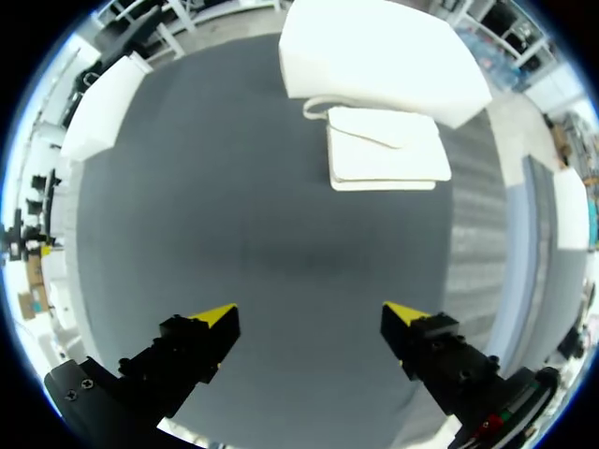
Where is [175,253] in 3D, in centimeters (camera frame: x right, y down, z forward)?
(-26.6, 4.3, 32.9)

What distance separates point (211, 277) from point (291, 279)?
0.150m

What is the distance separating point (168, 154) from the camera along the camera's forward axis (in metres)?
0.335

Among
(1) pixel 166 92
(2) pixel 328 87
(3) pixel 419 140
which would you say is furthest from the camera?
(1) pixel 166 92

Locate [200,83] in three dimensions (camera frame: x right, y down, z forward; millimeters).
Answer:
(-273, -373, 338)

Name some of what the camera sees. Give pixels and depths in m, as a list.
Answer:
- table [254,253]: 0.325 m

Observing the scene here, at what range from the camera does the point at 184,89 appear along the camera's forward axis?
0.339 m

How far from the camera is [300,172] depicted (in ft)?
1.068

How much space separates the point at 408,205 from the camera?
0.319 m

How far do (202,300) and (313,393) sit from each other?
0.293m

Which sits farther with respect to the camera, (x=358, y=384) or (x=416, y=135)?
(x=358, y=384)

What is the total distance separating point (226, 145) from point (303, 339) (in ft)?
1.264

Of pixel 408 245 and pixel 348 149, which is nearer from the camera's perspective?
pixel 348 149

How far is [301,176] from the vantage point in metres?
0.325

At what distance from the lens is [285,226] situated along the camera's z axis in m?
0.324

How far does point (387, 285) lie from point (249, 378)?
335mm

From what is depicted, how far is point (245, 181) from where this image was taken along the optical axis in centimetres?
32.8

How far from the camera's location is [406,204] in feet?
1.046
